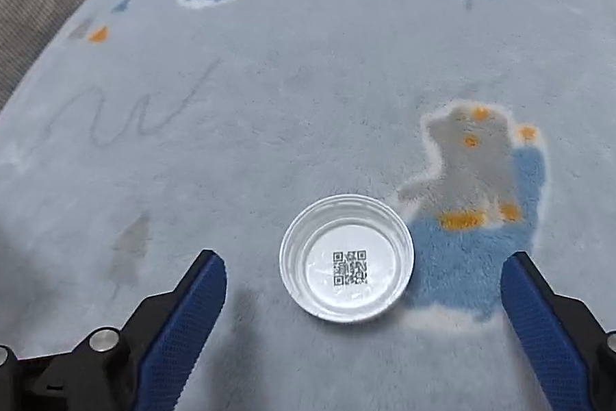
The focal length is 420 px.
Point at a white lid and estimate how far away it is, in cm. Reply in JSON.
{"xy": [348, 251], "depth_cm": 13.2}
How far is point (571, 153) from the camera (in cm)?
14.7
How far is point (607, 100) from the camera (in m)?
0.16
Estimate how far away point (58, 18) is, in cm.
42.9
